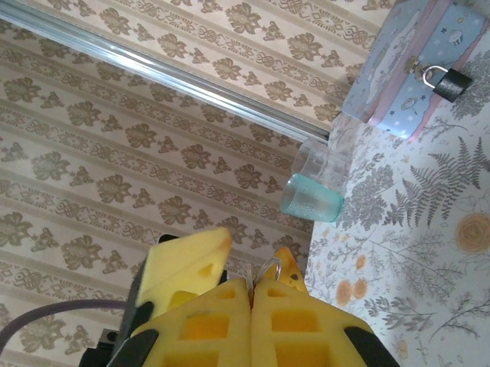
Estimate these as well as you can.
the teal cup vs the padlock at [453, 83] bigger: teal cup
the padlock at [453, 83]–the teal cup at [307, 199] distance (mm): 265
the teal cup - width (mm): 68
